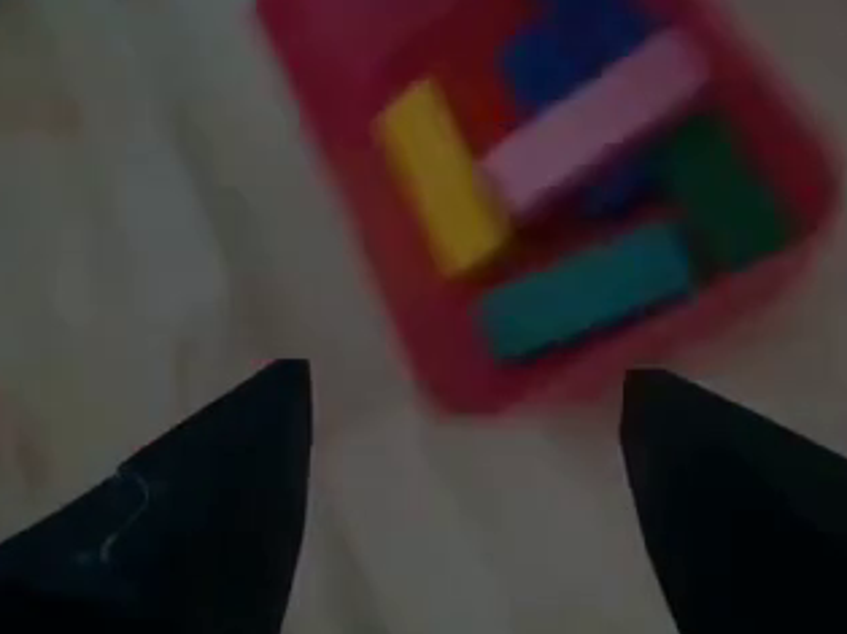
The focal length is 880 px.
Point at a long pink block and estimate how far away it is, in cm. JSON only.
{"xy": [640, 93], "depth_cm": 27.8}
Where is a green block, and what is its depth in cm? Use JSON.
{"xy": [616, 279], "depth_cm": 28.1}
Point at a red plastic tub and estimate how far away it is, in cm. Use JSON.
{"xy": [395, 1], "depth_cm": 34.4}
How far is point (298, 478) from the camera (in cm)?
9.8
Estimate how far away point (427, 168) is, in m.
0.323
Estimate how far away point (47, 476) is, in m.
0.396
